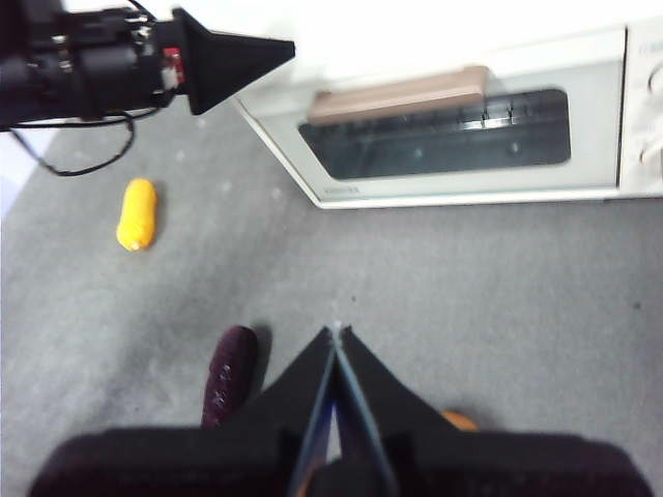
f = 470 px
> Of the spot at (x=625, y=295) and the spot at (x=167, y=405), which has the smaller depth?
[a] the spot at (x=167, y=405)
[b] the spot at (x=625, y=295)
b
> What's the distance between the spot at (x=625, y=295) and the spot at (x=531, y=216)?
[a] 0.23 m
[b] 0.11 m
b
> Next: the spot at (x=531, y=216) or the spot at (x=224, y=431), which is closer to the camera?
[a] the spot at (x=224, y=431)
[b] the spot at (x=531, y=216)
a
> Could you tell me how far apart the spot at (x=21, y=281) and the spot at (x=457, y=130) really are?
[a] 0.73 m
[b] 0.40 m
a
